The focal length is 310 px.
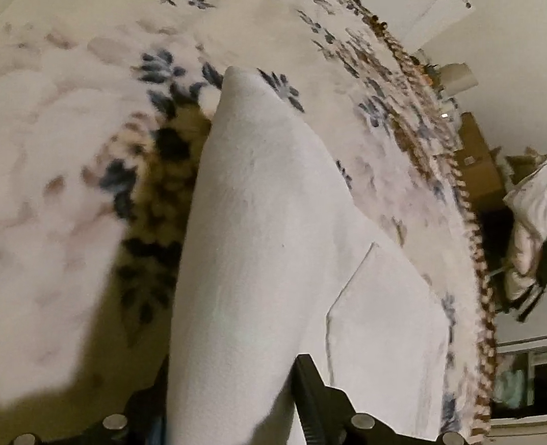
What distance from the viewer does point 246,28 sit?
0.912 feet

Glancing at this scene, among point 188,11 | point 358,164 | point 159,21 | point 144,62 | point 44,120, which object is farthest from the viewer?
point 358,164

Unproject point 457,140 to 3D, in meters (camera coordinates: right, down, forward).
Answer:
(0.944, -0.460, 1.377)

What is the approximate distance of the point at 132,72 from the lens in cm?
16.7

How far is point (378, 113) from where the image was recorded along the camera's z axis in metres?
0.422

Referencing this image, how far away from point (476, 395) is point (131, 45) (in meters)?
0.627

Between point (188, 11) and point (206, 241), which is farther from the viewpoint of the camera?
point (188, 11)

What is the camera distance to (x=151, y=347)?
12.2 cm

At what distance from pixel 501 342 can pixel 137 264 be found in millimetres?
2767

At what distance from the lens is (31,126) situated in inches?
4.52

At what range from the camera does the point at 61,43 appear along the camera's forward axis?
0.138m

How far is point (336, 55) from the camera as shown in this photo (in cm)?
41.8

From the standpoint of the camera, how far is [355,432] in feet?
0.226

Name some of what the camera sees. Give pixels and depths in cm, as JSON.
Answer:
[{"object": "pants", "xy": [248, 260], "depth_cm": 10.4}]

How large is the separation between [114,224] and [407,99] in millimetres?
678

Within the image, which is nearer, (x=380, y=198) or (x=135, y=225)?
(x=135, y=225)

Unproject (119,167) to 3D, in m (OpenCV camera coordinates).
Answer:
(-0.075, -0.030, 0.141)

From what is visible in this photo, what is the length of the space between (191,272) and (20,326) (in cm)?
7.5
